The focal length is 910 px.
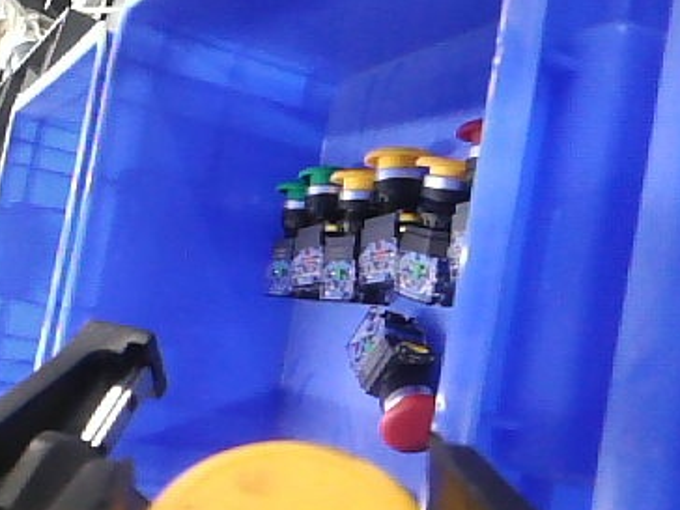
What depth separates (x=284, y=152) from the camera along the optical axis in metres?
0.637

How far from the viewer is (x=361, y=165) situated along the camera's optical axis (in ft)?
1.910

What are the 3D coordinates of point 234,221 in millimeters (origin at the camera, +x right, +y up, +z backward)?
(-72, 23, -621)

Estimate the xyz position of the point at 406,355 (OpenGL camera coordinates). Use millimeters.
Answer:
(34, -51, -468)

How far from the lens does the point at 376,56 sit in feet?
1.842

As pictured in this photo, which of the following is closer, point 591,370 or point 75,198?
point 591,370

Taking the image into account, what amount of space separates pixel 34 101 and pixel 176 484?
0.891m

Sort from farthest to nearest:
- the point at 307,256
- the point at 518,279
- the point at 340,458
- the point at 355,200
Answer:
the point at 307,256
the point at 355,200
the point at 518,279
the point at 340,458

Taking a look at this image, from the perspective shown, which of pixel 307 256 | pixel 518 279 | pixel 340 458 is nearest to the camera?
pixel 340 458

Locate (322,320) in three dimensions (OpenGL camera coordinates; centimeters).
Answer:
(-1.1, -4.1, -57.9)

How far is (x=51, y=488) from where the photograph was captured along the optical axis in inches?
6.46

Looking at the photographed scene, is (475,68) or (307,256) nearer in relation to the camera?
(475,68)

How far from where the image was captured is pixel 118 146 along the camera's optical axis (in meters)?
0.584

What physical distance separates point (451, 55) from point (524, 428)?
34.1 cm

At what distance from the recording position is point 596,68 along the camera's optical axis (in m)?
0.198

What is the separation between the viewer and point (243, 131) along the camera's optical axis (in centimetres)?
62.4

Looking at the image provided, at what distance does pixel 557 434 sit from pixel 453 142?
31.0 cm

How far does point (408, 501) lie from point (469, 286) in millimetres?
103

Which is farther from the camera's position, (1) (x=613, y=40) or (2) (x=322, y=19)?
(2) (x=322, y=19)

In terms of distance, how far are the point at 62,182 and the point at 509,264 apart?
0.868 m

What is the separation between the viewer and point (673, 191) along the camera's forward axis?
15.1 cm

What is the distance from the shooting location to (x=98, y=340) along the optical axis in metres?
0.200
